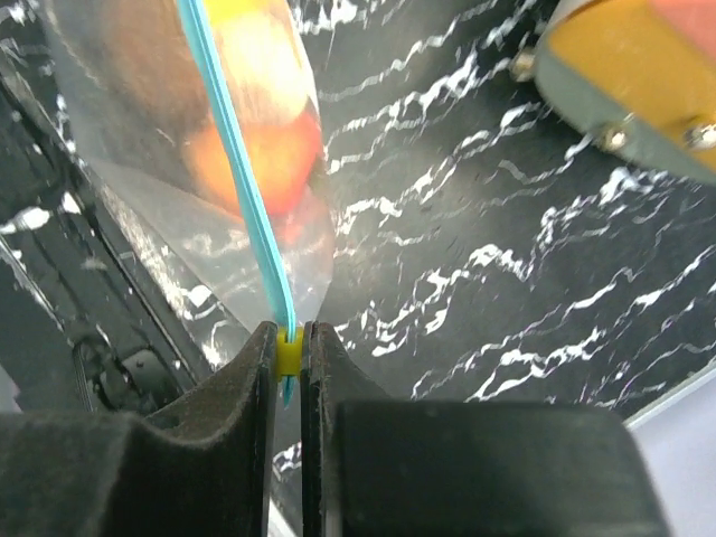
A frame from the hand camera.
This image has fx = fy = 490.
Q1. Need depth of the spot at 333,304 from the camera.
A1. 42.5 cm

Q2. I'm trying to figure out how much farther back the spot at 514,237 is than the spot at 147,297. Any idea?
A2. 7.9 cm

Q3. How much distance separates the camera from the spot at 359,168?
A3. 41.2 cm

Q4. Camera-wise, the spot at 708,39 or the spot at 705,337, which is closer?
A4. the spot at 708,39

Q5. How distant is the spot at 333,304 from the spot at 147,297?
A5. 15.6 cm

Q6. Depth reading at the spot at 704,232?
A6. 51.9 cm

